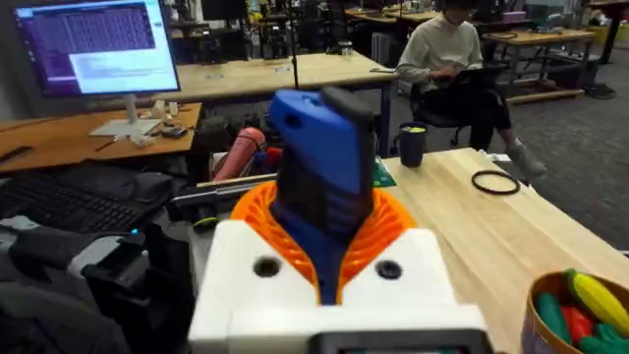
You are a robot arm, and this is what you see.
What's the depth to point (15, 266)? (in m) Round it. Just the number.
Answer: 0.4
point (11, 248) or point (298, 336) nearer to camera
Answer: point (298, 336)
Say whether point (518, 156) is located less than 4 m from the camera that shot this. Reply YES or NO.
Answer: YES
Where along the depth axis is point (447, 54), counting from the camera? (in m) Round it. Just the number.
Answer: 2.1
